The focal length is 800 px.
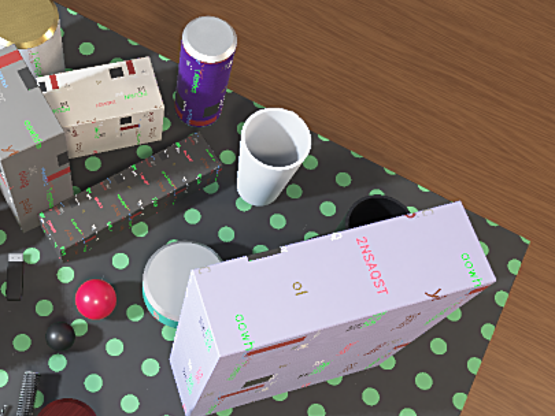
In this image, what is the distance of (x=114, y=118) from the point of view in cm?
79.0

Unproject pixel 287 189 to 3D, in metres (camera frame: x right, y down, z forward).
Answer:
(0.010, -0.020, 0.868)

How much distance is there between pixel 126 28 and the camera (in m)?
1.724

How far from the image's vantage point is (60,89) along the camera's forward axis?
789mm

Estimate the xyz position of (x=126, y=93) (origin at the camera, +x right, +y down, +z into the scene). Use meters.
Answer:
(-0.153, -0.116, 0.801)

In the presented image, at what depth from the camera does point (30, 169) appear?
0.687m

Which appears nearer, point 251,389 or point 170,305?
point 251,389

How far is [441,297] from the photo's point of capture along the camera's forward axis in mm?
557

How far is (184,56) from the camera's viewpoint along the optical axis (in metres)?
0.775

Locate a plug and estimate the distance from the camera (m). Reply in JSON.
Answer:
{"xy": [14, 277], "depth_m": 0.765}

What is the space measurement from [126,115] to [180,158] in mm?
71

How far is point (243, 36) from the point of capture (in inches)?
69.58

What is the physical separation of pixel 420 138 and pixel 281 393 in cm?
105.9

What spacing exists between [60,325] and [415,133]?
1152 millimetres

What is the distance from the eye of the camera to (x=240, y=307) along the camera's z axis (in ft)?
1.710

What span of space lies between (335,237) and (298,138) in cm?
25.8
